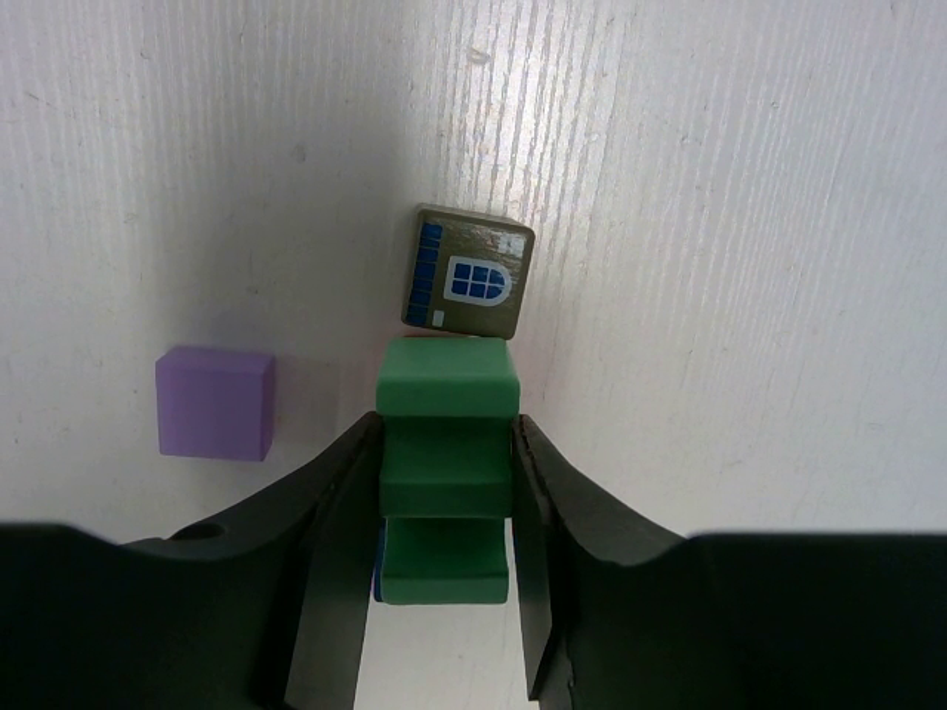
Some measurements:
Is the purple block at (x=215, y=392) within 10 centimeters of the gripper's fingertips, taking the shortest straight path? (Y/N)

Y

Could you work out how the purple block at (x=215, y=392) must move to reach the green block at (x=438, y=561), in terms of the camera's left/right, up/down and forward/back?

right 7 centimeters, then down 4 centimeters, then back 3 centimeters

